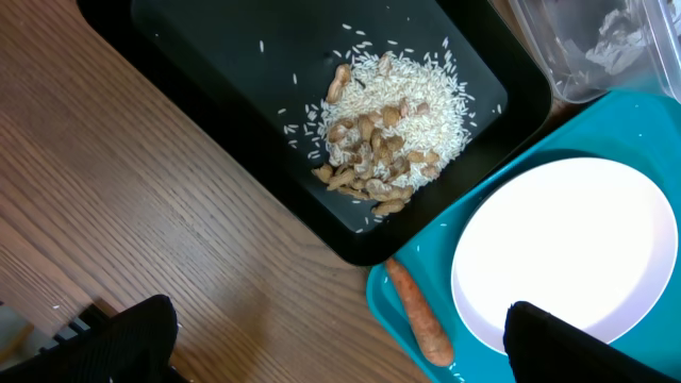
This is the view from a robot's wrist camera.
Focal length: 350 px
<question>Which is farther from the gripper's fingertips, the teal tray at pixel [625, 131] or the black tray at pixel [187, 42]?</question>
<answer>The teal tray.</answer>
<question>Compared with the white bowl at pixel [568, 245], is the black tray at pixel [187, 42] further right or left in the photo?</question>
<answer>Left.</answer>
<question>In the frame, which way do you look from the carrot at pixel [431, 335] to find the black tray at pixel [187, 42]: down or up?</question>
<answer>Up.</answer>
<question>Would a 110 millimetres advance along the gripper axis leave the fingertips short of the level of the carrot at pixel [431, 335]?</question>
<answer>Yep.</answer>
<question>Along the horizontal axis, is the end effector right of the carrot at pixel [431, 335]?</question>
<answer>Nope.</answer>
<question>To drag the white bowl at pixel [568, 245] across to the black tray at pixel [187, 42], does it go up or down in the image?</question>
<answer>Up.</answer>
